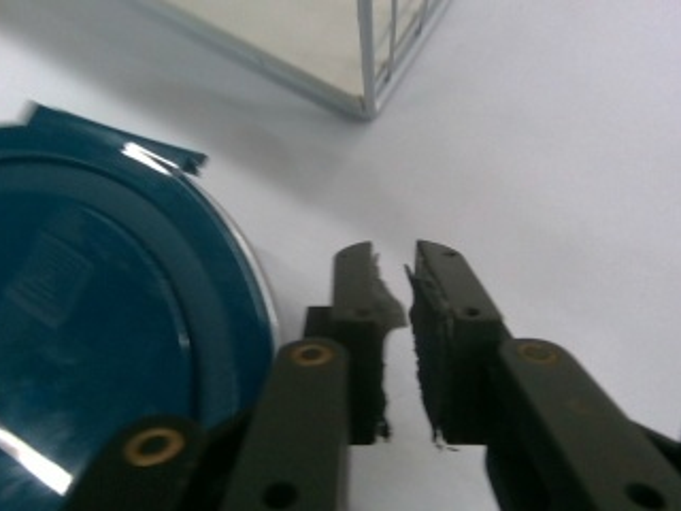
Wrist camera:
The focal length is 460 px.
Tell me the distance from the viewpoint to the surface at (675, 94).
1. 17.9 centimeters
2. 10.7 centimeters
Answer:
1
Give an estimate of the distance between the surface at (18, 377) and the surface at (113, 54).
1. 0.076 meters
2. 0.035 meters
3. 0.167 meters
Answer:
3
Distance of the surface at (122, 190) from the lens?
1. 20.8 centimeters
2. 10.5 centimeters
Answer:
2
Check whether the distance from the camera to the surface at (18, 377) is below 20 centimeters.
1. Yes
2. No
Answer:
1
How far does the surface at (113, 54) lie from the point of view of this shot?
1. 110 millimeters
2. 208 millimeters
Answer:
2
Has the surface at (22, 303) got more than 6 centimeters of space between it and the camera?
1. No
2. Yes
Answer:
2
